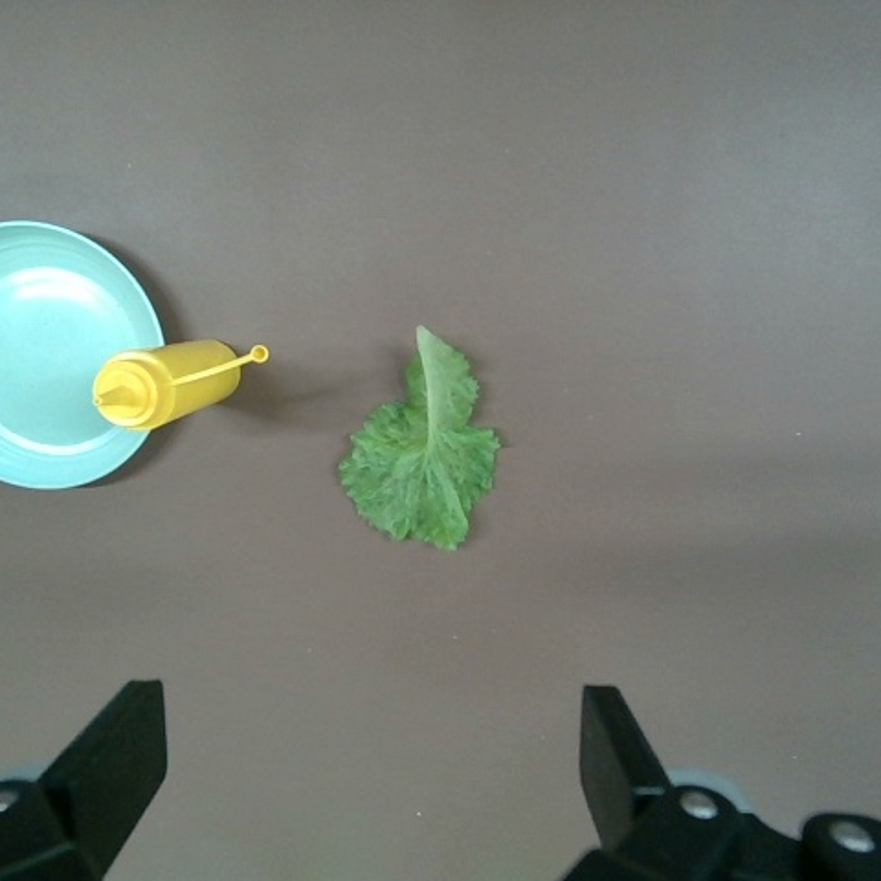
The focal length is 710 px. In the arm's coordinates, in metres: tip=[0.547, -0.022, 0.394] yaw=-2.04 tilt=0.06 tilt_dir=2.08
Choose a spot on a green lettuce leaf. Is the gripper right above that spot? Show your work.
Green lettuce leaf: at (424, 459)
Spot straight below the gripper: (423, 440)
Offset right in the picture: about 0.001 m
Offset up in the picture: about -0.014 m
Picture right, in the arm's axes = (cos(yaw), sin(yaw)) = (cos(-2.04), sin(-2.04)) = (-0.452, -0.892)
Picture up, in the arm's axes = (-sin(yaw), cos(yaw)) = (0.892, -0.452)
Move = offset right * picture right + offset up * picture up = 0.001 * (-0.452, -0.892) + (-0.014) * (0.892, -0.452) = (-0.013, 0.005) m
Goal = tip + move = (0.547, -0.022) + (-0.013, 0.005) = (0.534, -0.017) m
Distance to move = sqrt((-0.013)^2 + 0.005^2) = 0.014 m
Lined up (within 0.02 m)? 0.014 < 0.02, so yes
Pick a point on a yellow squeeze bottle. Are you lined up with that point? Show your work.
Yellow squeeze bottle: at (164, 386)
Spot straight below the gripper: (423, 440)
Offset right in the picture: about -0.145 m
Offset up in the picture: about 0.054 m
Picture right, in the arm's axes = (cos(yaw), sin(yaw)) = (cos(-2.04), sin(-2.04)) = (-0.452, -0.892)
Picture up, in the arm's axes = (-sin(yaw), cos(yaw)) = (0.892, -0.452)
Move = offset right * picture right + offset up * picture up = -0.145 * (-0.452, -0.892) + 0.054 * (0.892, -0.452) = (0.114, 0.105) m
Goal = tip + move = (0.547, -0.022) + (0.114, 0.105) = (0.661, 0.083) m
Distance to move = sqrt(0.114^2 + 0.105^2) = 0.155 m
Lined up (within 0.02 m)? 0.155 >= 0.02, so no
